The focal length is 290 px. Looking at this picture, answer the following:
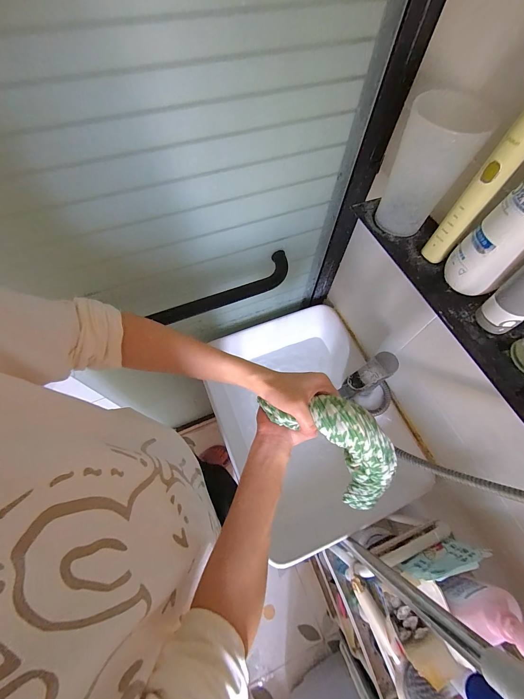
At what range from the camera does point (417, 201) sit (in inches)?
12.10

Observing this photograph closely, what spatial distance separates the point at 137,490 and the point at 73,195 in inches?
12.59

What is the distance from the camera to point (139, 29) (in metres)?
0.217

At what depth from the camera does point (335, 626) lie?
0.914 meters

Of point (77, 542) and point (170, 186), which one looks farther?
point (170, 186)

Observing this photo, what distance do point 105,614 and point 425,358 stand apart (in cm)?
50.0

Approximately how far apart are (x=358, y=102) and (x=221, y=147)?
6.85 inches

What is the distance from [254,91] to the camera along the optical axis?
0.288m

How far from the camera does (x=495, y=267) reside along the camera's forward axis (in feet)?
0.906

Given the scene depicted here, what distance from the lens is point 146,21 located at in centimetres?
21.5

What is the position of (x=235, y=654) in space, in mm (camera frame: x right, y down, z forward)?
(-22, 256, 240)

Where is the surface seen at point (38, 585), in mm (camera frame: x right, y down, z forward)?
(-144, 152, 184)

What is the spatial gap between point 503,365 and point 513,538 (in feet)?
1.088

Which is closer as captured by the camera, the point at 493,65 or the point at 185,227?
the point at 493,65

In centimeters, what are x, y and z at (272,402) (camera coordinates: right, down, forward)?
(1.2, 6.2, 33.4)

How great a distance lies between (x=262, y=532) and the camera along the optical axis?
0.305m

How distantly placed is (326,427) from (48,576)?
0.822 feet

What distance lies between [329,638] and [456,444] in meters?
0.877

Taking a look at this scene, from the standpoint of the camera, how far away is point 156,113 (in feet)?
0.897

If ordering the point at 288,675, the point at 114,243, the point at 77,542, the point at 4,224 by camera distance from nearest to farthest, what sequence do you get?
the point at 77,542, the point at 4,224, the point at 114,243, the point at 288,675

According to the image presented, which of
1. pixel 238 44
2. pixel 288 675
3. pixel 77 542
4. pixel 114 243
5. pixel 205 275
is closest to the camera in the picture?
pixel 77 542

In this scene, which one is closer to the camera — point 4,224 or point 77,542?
point 77,542

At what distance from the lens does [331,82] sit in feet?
1.012
